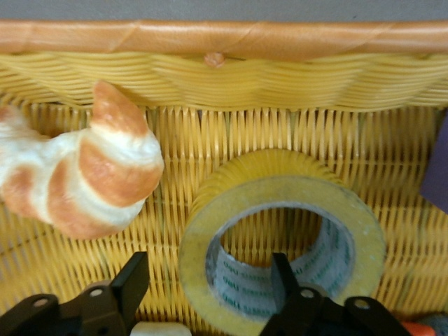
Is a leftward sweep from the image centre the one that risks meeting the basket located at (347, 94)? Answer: No
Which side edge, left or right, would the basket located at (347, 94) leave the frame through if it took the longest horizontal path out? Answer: Left
